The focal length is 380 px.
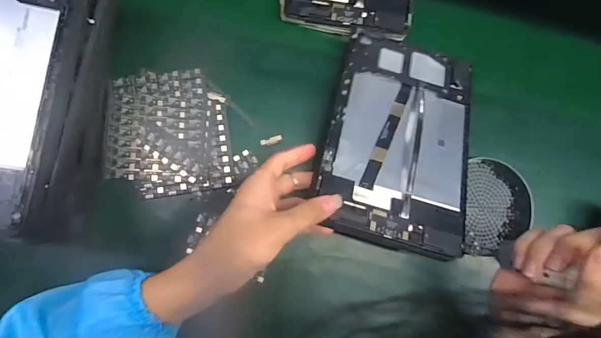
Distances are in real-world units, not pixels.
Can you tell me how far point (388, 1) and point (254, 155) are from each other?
0.811ft

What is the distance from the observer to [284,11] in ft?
1.489

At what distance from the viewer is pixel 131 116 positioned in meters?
0.421

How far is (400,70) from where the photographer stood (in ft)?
1.427

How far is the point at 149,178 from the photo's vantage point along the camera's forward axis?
0.418 metres

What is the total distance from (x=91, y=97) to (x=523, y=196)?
1.589ft

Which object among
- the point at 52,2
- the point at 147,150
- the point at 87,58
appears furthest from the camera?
the point at 147,150

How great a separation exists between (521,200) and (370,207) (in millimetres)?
214

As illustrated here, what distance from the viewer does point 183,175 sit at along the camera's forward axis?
41.6 centimetres

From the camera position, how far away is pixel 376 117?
40.1 cm

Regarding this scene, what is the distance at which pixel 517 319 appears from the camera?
35.0 cm

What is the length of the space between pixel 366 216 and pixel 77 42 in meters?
0.298

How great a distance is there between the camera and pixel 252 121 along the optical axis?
0.442 meters

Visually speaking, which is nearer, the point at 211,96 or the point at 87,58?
the point at 87,58

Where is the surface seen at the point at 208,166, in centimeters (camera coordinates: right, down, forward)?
(-10.3, -0.2, 42.5)

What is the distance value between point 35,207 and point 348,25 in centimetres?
37.0

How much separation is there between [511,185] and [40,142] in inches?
18.92

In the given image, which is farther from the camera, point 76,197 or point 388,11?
point 388,11

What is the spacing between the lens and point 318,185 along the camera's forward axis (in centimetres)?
35.8

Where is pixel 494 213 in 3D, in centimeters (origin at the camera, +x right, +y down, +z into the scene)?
(23.1, 5.3, 44.7)

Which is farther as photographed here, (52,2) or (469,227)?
(469,227)

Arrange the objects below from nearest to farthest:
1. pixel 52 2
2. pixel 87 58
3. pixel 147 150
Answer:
1. pixel 52 2
2. pixel 87 58
3. pixel 147 150

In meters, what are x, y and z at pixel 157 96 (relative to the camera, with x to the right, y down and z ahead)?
(-0.162, -0.083, 0.429)
